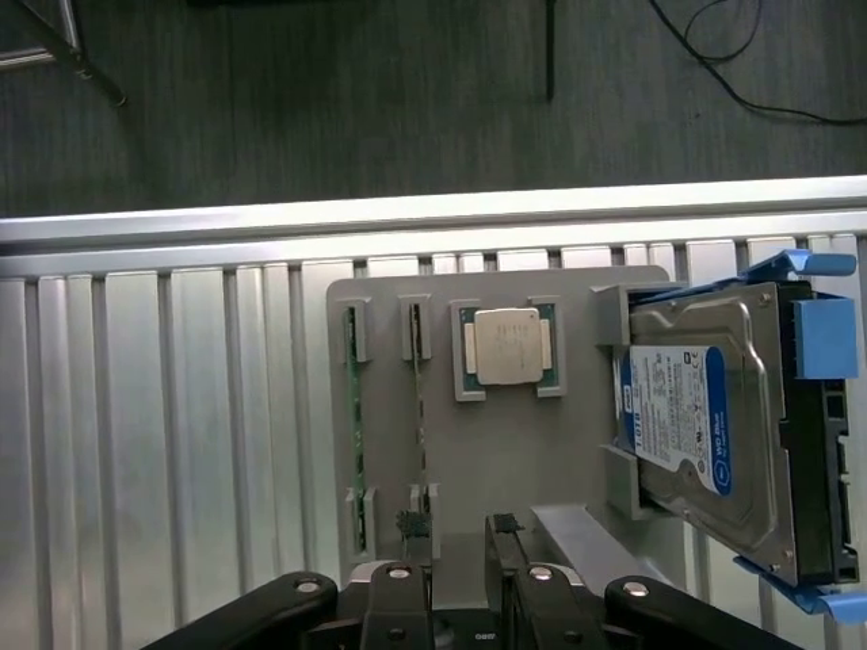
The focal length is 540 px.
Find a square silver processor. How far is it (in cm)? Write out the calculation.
Pixel: (507, 335)
Endpoints: (506, 309), (509, 383)
Apparent size = √((509 − 506)² + (383 − 309)²) = 74 px
Real size ≈ 4.3 cm
Depth = focal length × real size / apparent size = 540 × 4.3 / 74 = 31.4 cm
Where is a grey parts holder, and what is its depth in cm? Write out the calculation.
Pixel: (510, 450)
Endpoints: (335, 445), (615, 432)
Apparent size = √((615 − 335)² + (445 − 432)²) = 280 px
Real size ≈ 16.8 cm
Depth = focal length × real size / apparent size = 540 × 16.8 / 280 = 32.4 cm
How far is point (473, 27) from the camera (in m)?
1.208
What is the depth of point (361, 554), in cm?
29.3
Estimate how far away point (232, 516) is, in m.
0.319
